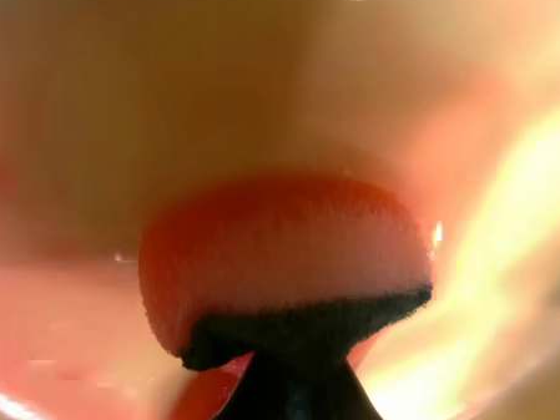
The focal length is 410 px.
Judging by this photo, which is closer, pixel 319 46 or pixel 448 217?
pixel 319 46

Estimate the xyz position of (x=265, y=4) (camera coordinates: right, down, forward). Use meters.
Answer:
(-0.002, -0.032, 0.063)

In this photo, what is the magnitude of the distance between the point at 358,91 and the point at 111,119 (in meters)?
0.04

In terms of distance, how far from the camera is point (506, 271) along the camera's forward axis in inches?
4.01

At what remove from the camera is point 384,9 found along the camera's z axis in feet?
0.22

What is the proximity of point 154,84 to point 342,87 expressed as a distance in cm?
3.3

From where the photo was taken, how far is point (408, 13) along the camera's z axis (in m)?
0.07

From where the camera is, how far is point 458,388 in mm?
124

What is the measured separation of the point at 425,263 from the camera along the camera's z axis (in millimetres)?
93

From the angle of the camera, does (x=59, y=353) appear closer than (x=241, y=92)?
No

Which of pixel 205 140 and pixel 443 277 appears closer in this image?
pixel 205 140

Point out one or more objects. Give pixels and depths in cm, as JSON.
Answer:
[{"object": "orange sponge", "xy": [286, 274], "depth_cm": 8.2}]

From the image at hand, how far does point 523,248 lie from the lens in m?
0.10

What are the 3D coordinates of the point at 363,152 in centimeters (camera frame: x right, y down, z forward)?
(1.7, -1.2, 8.1)

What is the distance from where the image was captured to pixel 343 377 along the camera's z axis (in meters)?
0.07

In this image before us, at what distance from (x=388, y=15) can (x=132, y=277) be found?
73mm

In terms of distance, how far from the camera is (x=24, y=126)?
7.0cm

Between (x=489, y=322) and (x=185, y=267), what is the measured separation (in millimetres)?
85
